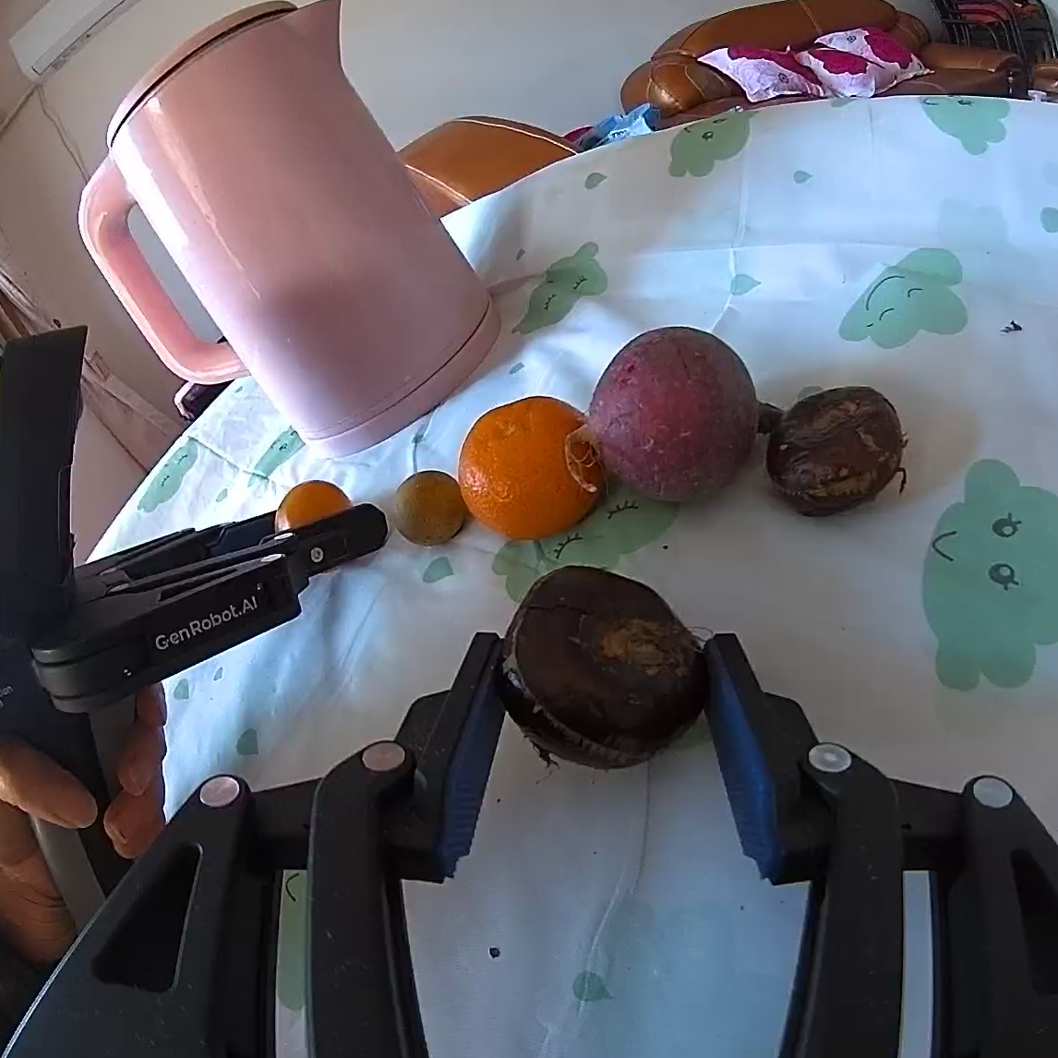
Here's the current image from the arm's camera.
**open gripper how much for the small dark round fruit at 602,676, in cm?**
It measures about 4.0 cm.

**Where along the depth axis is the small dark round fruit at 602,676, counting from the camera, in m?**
I'd say 0.101 m.

